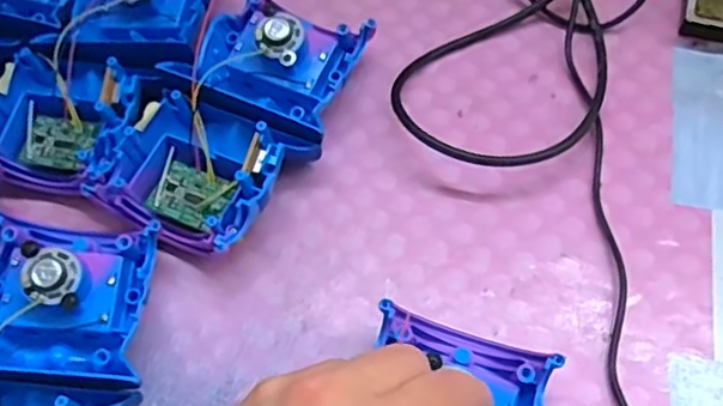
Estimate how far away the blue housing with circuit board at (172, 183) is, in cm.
37.6
